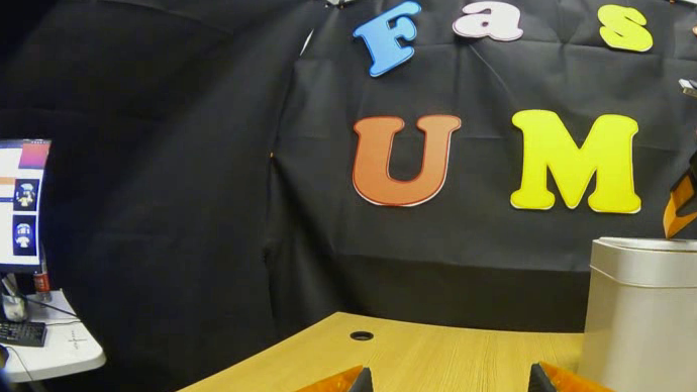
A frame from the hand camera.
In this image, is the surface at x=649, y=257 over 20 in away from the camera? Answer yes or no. no
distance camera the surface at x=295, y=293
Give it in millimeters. 895
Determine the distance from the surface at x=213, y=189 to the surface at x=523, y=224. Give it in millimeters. 801
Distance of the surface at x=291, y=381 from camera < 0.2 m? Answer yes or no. no
